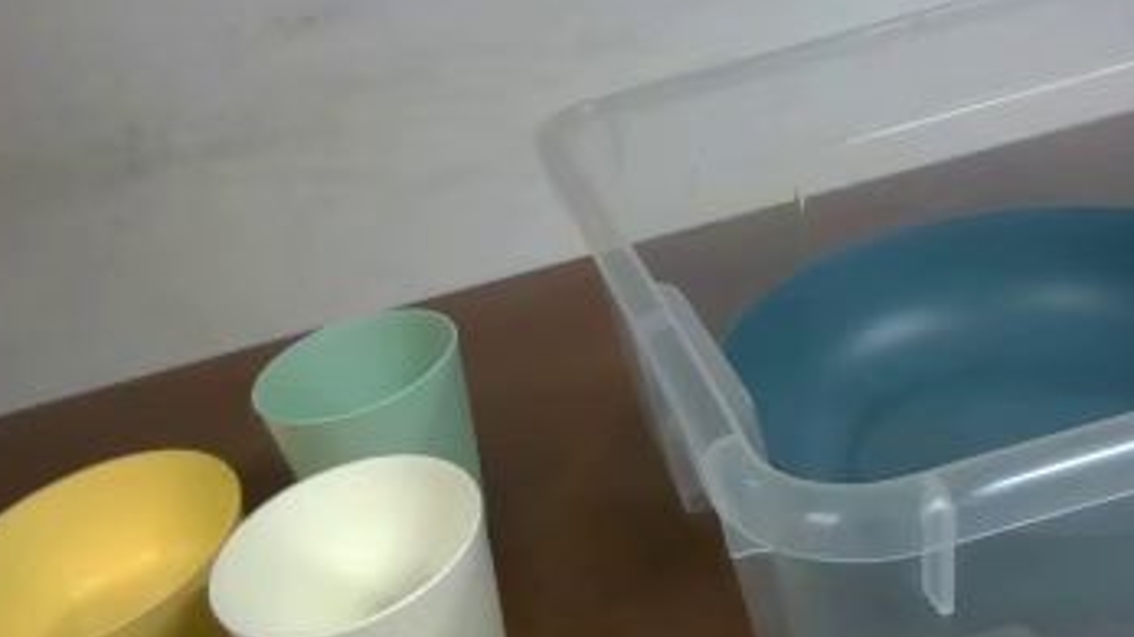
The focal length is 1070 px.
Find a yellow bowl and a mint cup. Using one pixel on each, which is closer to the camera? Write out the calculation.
Yellow bowl: pixel (70, 579), depth ≈ 43.0 cm
Mint cup: pixel (370, 409), depth ≈ 34.0 cm
Depths: 34.0 < 43.0
Closer to the camera: mint cup
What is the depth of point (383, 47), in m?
0.558
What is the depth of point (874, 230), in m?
0.433
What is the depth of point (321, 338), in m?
0.400
